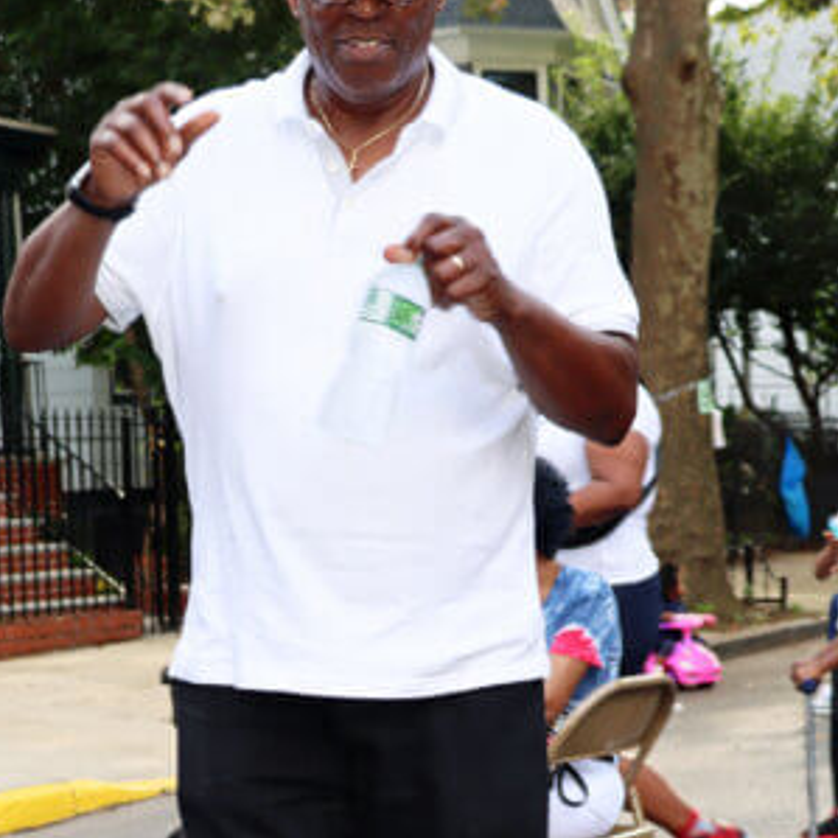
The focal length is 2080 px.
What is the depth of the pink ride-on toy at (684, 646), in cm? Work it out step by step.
Endpoints: (684, 611), (684, 690)
Real size ≈ 30.6 cm
Size in pixels = 690 - 611 = 79 px
Depth = focal length · real size / size in pixels = 2080 · 30.6 / 79 = 805.7 cm
